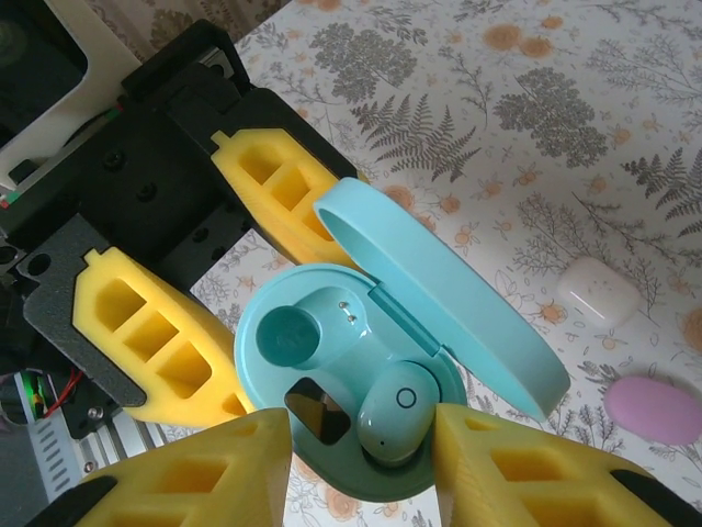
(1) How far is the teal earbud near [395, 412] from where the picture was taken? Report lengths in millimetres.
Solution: 89 mm
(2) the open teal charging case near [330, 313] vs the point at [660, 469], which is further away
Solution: The point at [660, 469]
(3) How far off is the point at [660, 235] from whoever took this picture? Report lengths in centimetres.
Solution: 36.9 cm
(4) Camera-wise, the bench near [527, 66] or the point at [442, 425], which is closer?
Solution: The point at [442, 425]
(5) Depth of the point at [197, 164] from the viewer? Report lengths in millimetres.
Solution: 138 mm
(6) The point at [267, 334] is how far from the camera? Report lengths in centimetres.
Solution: 10.1 cm
